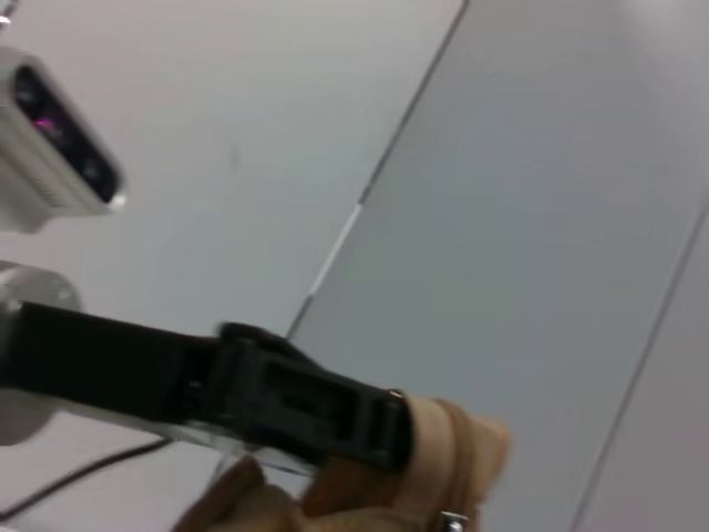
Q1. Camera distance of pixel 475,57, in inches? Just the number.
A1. 30.1

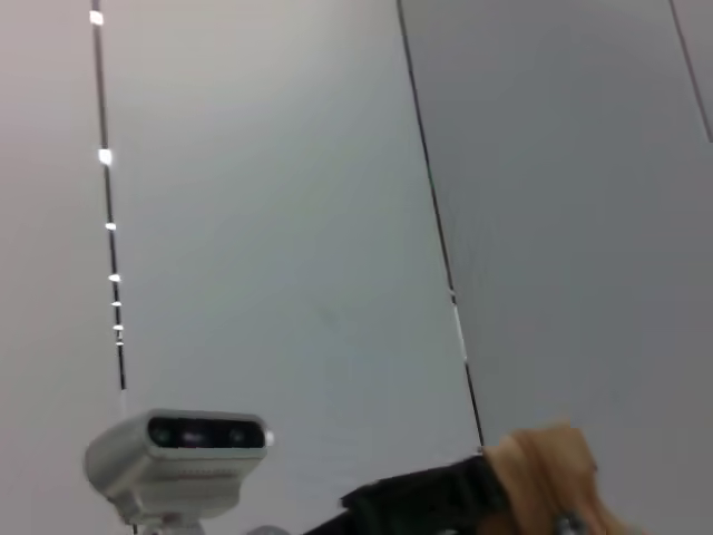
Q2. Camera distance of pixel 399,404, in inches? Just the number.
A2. 32.9

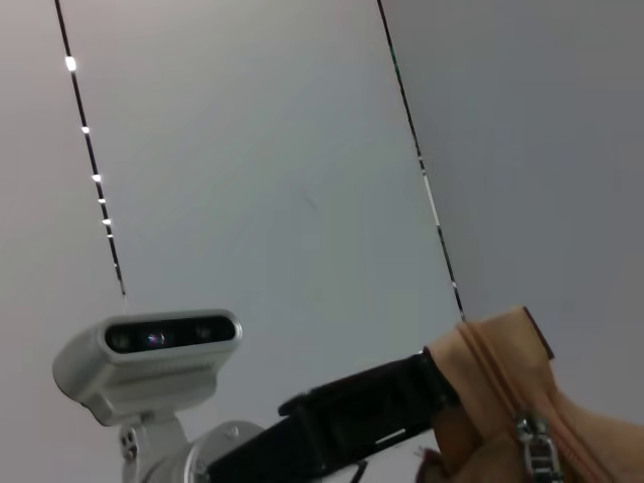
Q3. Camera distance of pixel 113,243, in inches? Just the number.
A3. 28.7

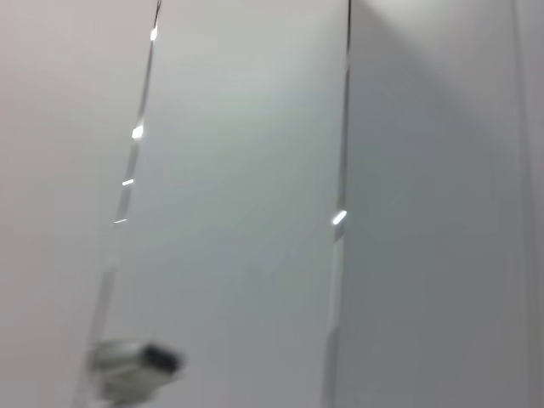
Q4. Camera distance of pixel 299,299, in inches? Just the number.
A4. 36.6

